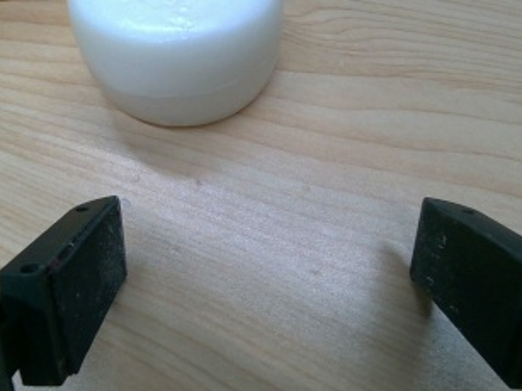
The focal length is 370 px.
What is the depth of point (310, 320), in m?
0.097
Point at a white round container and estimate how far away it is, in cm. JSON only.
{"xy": [175, 51], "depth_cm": 9.8}
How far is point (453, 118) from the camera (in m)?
0.128
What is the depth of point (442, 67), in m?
0.140
